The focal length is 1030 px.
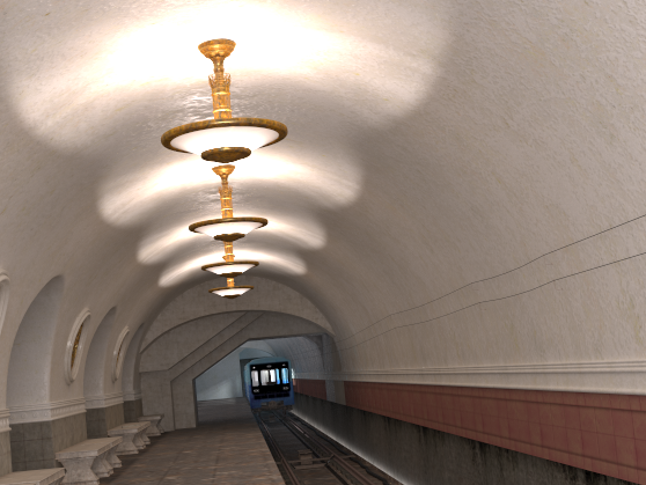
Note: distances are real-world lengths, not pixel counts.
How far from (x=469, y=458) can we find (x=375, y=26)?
787 centimetres

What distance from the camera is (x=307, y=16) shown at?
7.64 m

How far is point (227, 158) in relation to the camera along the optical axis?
806 centimetres

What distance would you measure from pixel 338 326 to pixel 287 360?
24640mm

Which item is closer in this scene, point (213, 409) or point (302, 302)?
point (302, 302)

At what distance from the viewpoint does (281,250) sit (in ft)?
68.6

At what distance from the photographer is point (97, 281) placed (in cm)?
1576

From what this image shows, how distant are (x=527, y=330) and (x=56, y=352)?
7368 millimetres

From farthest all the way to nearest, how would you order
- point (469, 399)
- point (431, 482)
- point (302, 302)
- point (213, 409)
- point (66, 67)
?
point (213, 409), point (302, 302), point (431, 482), point (469, 399), point (66, 67)

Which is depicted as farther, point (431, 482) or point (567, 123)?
point (431, 482)

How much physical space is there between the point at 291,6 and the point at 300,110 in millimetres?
2792

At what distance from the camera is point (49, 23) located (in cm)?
671

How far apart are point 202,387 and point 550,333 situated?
5595 centimetres

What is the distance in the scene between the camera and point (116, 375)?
21.9 meters

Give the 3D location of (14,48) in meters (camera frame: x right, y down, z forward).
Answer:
(-2.02, -1.27, 6.72)

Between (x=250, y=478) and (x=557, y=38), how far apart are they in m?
8.65

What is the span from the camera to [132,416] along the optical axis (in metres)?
26.0

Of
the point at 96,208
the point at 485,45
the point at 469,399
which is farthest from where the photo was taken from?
the point at 469,399

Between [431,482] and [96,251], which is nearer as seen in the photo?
[96,251]

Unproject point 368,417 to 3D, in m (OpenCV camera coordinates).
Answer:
(1.08, 4.12, 24.06)

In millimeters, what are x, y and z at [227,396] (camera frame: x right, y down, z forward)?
(-6031, 9723, 64239)

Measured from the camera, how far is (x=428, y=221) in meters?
11.8

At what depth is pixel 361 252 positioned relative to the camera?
16410 mm
